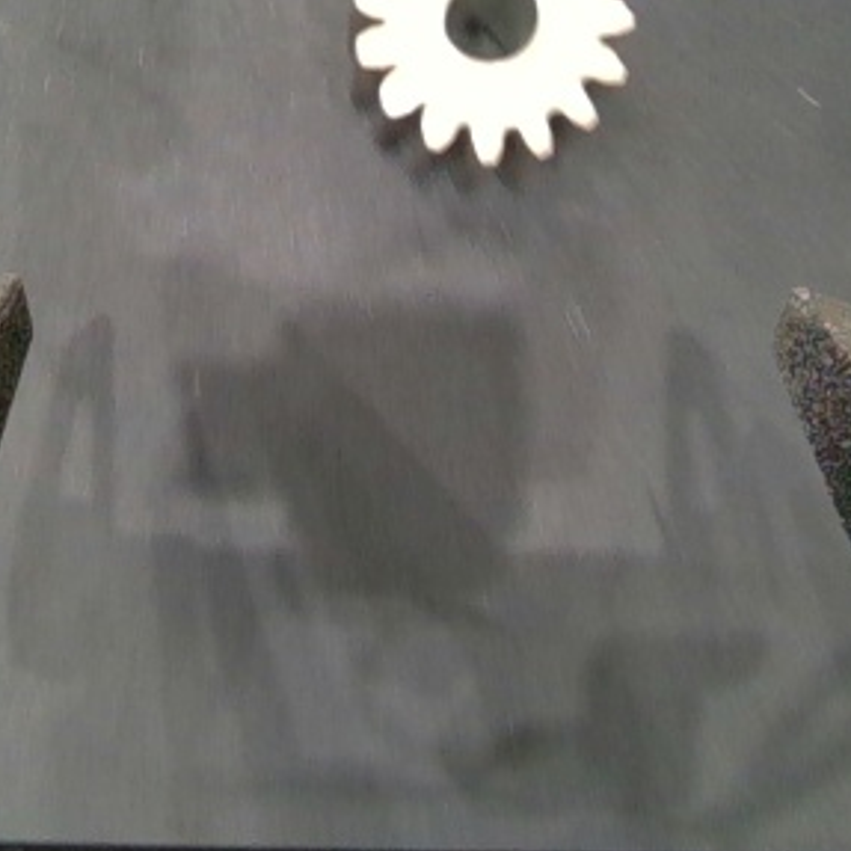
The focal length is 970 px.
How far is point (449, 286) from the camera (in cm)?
17.0
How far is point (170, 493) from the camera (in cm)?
16.9
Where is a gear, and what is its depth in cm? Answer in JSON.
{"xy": [496, 13], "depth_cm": 15.5}
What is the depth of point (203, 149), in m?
0.169
